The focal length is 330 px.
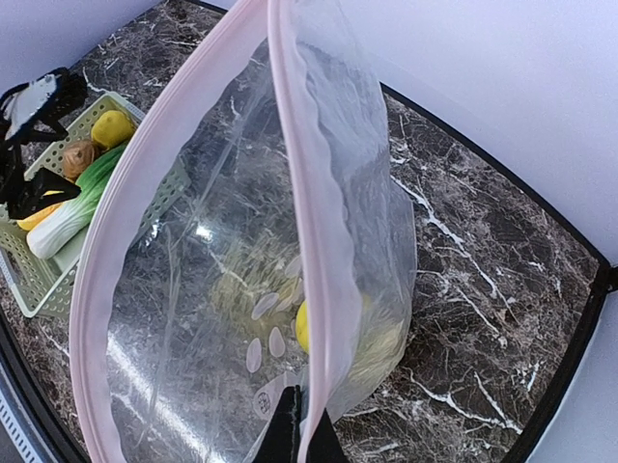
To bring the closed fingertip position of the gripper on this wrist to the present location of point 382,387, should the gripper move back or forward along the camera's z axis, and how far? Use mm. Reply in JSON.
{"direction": "forward", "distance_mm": 250}

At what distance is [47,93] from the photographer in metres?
0.22

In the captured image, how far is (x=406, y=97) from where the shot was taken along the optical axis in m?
0.50

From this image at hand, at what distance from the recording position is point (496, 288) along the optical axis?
37.7 centimetres

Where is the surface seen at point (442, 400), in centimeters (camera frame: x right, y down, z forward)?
(16.9, 20.0, 33.2)

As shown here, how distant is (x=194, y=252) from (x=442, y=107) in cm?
43.2

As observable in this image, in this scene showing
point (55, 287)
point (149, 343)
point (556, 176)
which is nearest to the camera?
point (55, 287)

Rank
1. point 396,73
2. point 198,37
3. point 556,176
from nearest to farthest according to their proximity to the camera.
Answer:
point 556,176, point 396,73, point 198,37

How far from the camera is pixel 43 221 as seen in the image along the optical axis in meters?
0.38

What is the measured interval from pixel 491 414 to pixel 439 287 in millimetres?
181

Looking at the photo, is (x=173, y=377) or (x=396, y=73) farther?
(x=396, y=73)

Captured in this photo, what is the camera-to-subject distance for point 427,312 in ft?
1.22

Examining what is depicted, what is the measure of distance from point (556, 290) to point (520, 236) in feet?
0.32

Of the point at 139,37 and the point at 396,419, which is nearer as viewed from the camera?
the point at 396,419

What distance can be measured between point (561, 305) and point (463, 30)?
403 millimetres

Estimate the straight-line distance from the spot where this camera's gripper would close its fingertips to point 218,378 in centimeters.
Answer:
29.7

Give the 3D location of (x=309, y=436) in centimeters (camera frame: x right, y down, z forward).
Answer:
(0.2, 4.7, 6.6)

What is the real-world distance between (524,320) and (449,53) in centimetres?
38.2

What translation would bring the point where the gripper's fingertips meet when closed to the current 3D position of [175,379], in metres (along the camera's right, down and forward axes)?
(-0.149, 0.124, 0.256)

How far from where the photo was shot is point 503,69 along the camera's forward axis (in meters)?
0.34

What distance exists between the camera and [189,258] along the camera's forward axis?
0.40 meters

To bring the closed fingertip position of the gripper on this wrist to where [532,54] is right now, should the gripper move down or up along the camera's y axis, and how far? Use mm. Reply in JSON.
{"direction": "up", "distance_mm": 270}

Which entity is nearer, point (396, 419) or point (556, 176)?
point (396, 419)

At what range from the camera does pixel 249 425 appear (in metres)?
0.33

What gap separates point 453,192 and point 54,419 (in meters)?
0.66

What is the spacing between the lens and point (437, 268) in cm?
39.1

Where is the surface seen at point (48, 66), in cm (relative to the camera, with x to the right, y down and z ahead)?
(-59.4, -39.3, 55.6)
